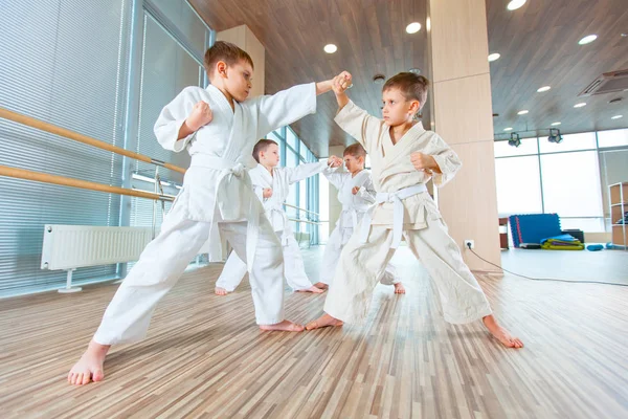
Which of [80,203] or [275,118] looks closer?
[275,118]

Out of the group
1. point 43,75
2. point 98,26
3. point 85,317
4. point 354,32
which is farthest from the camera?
point 354,32

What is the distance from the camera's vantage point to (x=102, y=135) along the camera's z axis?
239 centimetres

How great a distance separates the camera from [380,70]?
16.2 feet

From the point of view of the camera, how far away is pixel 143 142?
110 inches

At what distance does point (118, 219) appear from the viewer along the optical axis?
100 inches

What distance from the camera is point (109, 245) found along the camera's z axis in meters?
2.21

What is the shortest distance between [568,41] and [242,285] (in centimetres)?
567

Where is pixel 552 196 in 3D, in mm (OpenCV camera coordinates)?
(6899, -379, 8562)

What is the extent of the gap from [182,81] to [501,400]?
385 cm

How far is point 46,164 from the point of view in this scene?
2.00 meters

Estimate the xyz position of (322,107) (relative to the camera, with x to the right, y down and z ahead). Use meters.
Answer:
(0.19, -2.21, 6.40)

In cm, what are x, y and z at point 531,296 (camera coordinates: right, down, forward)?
(124, 50, 169)

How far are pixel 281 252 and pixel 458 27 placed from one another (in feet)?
9.52

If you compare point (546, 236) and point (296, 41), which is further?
point (546, 236)

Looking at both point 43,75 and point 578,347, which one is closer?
point 578,347

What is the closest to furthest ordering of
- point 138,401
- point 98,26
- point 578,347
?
1. point 138,401
2. point 578,347
3. point 98,26

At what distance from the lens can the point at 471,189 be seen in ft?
8.63

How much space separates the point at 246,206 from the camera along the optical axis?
1031 mm

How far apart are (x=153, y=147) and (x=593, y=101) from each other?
855cm

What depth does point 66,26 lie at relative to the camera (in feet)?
6.98

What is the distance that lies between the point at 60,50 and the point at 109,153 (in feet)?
2.49

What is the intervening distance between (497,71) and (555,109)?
286cm
